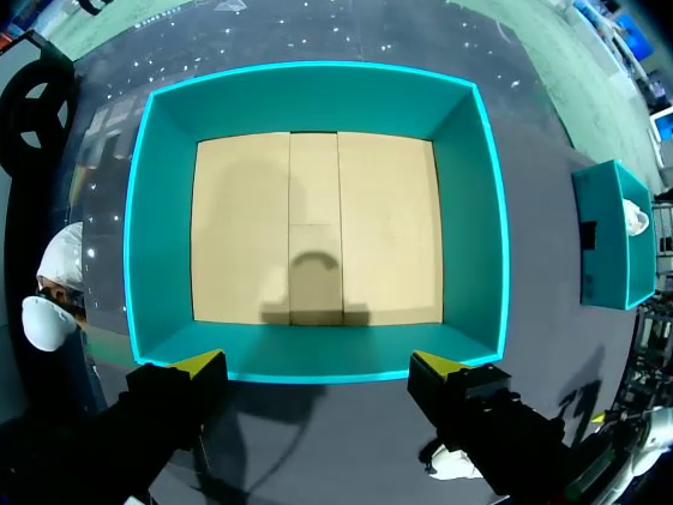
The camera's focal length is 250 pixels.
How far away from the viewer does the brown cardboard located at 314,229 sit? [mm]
326
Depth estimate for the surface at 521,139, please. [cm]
35.8
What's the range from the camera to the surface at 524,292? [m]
0.350
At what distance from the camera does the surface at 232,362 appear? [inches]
7.9
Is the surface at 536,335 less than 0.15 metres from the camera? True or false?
False
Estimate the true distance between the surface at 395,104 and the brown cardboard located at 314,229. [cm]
19.0
